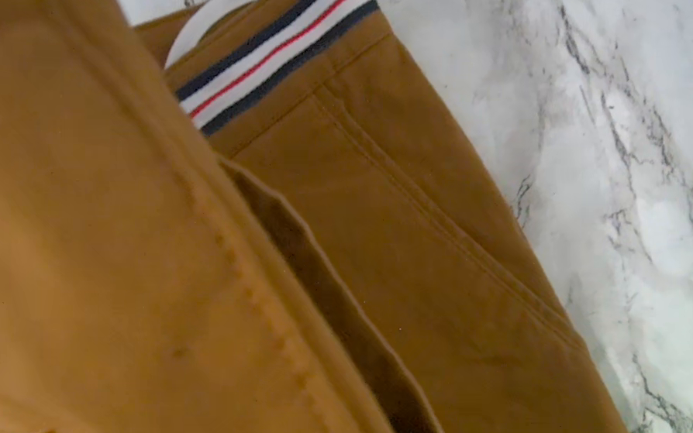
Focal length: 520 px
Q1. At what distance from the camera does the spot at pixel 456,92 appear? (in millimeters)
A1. 227 millimetres

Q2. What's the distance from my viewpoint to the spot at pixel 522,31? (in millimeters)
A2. 234 millimetres

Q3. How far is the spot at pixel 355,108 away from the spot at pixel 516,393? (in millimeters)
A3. 129 millimetres

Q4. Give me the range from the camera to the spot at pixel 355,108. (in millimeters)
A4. 215 millimetres

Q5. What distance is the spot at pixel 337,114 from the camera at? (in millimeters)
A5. 215 millimetres

